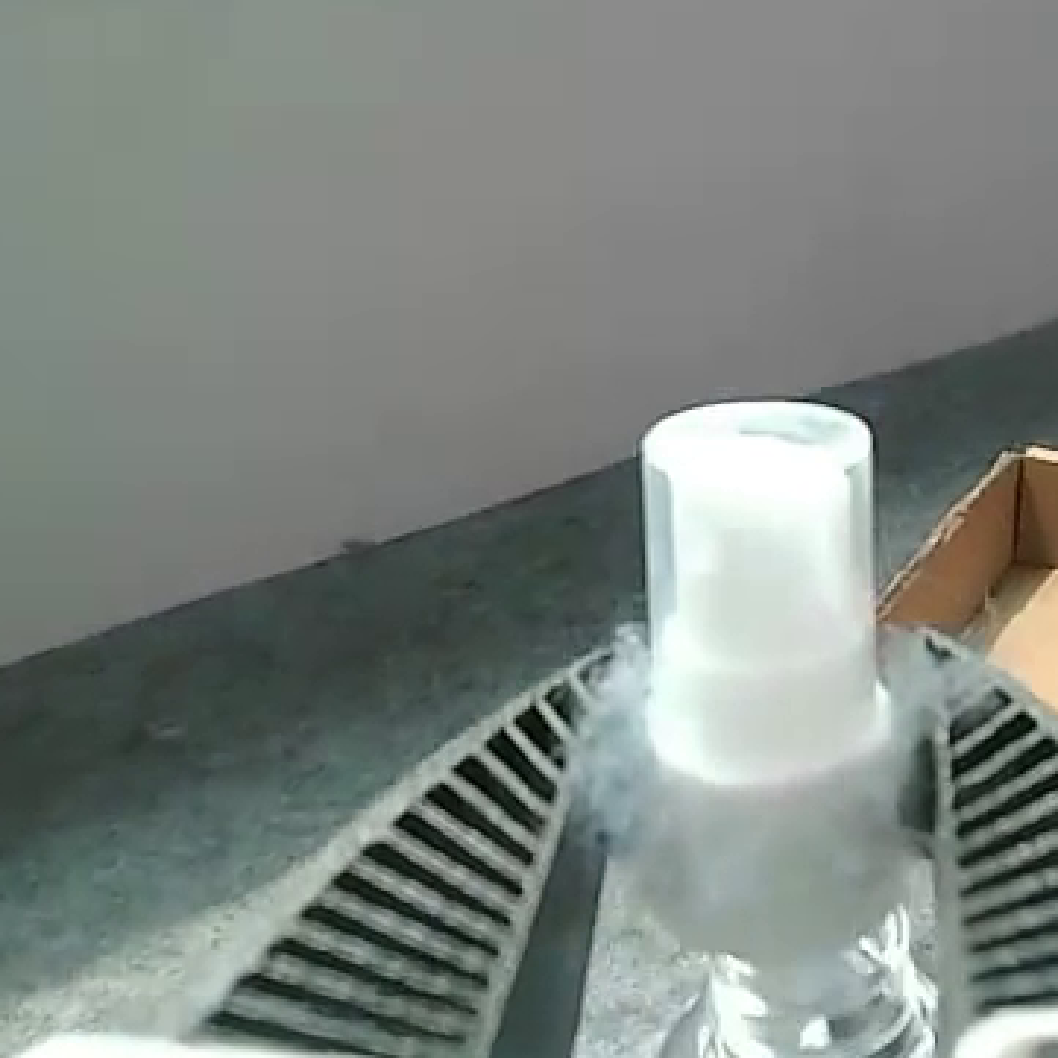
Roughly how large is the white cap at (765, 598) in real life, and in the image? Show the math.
Real span ≈ 2.9 cm
Endpoints: (761, 402), (770, 780)
Span in pixels = √((770 − 761)² + (780 − 402)²) = 378 px
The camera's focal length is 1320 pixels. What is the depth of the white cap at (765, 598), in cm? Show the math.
Distance = focal length × real span / span in pixels = 1320 × 2.9 / 378 = 10.1 cm
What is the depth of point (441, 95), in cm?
45.3
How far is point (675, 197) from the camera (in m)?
0.519
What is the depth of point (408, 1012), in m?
0.083
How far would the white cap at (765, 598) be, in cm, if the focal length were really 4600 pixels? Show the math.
Distance = focal length × real span / span in pixels = 4600 × 2.9 / 378 = 35.3 cm
